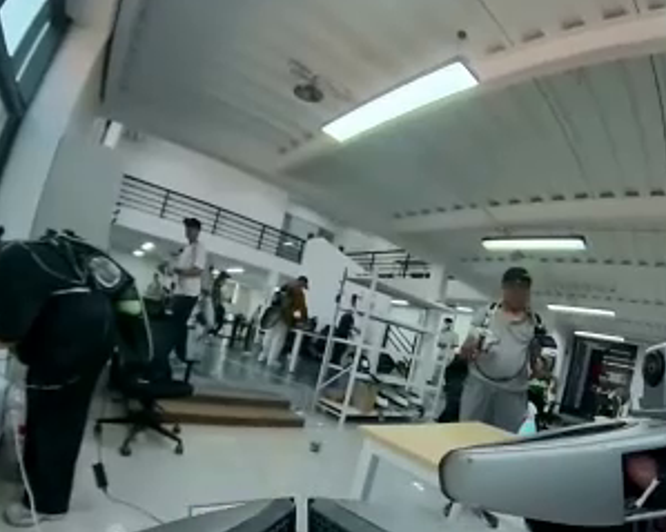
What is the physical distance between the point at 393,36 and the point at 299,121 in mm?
1290

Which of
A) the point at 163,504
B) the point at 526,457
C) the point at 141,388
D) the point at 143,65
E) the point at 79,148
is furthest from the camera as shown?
the point at 143,65

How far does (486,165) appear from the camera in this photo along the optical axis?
3.067m

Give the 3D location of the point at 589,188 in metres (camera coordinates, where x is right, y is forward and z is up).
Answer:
(2.376, 2.834, 0.815)

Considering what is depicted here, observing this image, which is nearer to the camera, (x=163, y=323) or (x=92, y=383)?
(x=92, y=383)

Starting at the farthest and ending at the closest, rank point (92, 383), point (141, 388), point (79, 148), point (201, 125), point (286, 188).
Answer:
point (286, 188)
point (201, 125)
point (141, 388)
point (79, 148)
point (92, 383)

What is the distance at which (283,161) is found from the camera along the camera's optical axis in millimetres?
3684

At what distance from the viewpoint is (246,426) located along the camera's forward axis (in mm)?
2795

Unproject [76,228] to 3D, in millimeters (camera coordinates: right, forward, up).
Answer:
(-1438, 1647, 275)

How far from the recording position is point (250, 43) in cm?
220.8

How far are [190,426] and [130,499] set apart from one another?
1.235m

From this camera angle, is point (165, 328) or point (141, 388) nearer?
point (141, 388)

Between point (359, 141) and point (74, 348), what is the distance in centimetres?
288.1

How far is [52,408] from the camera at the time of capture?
972 mm

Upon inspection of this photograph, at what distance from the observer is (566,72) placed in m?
1.820

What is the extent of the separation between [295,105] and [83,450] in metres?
3.035

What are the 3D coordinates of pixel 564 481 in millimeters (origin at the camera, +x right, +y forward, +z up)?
(87, 94, -74)

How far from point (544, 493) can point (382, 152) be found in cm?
343.8

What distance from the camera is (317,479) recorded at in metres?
2.059

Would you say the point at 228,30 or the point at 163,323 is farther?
the point at 163,323

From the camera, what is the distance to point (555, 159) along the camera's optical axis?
8.690ft

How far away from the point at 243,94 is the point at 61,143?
1.598 meters

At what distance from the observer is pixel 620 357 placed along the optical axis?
4.390 m
